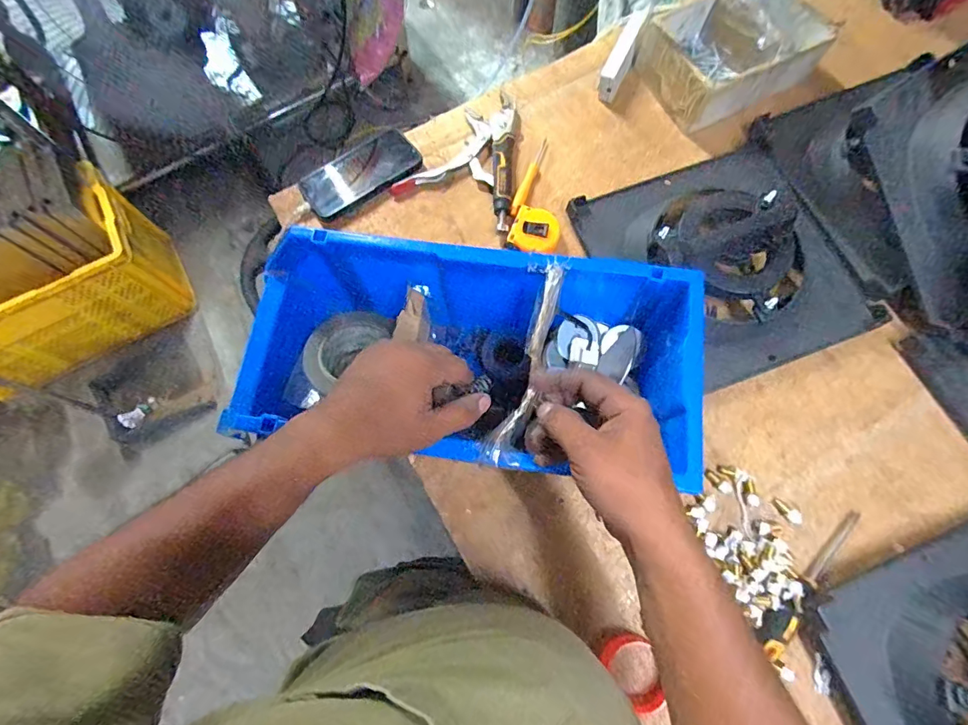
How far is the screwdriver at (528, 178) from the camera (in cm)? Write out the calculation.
Edges: (546, 138), (514, 216)
Actual span parallel to the image plane ≈ 11.8 cm
Span in pixels = √((546 − 514)² + (216 − 138)²) = 84 px
Focal length ≈ 470 px
Depth = focal length × actual span ÷ span in pixels = 470 × 11.8 ÷ 84 = 66.0 cm
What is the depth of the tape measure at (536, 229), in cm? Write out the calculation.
Edges: (507, 236), (560, 236)
Actual span parallel to the image plane ≈ 7.1 cm
Span in pixels = 560 − 507 = 53 px
Depth = focal length × actual span ÷ span in pixels = 470 × 7.1 ÷ 53 = 63.0 cm
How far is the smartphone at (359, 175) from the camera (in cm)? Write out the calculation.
Edges: (308, 204), (411, 143)
Actual span parallel to the image plane ≈ 17.0 cm
Span in pixels = √((411 − 308)² + (204 − 143)²) = 120 px
Depth = focal length × actual span ÷ span in pixels = 470 × 17.0 ÷ 120 = 66.6 cm
